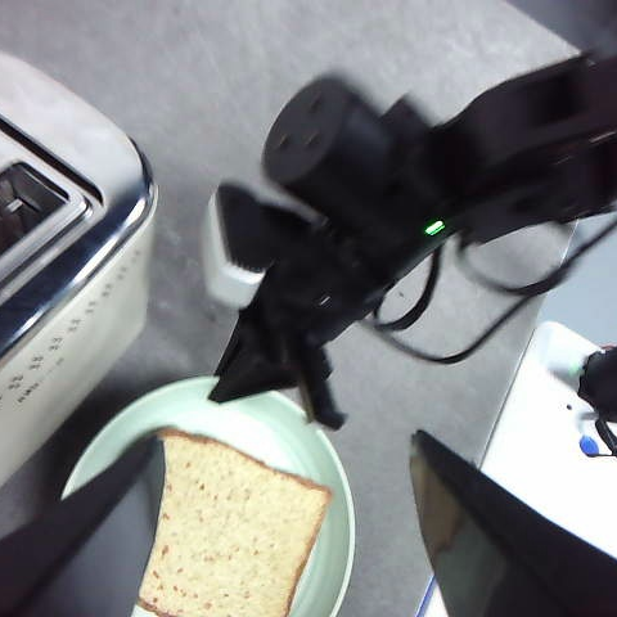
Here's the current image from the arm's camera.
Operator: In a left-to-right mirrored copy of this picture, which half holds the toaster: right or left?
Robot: right
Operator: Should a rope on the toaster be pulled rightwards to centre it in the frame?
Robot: yes
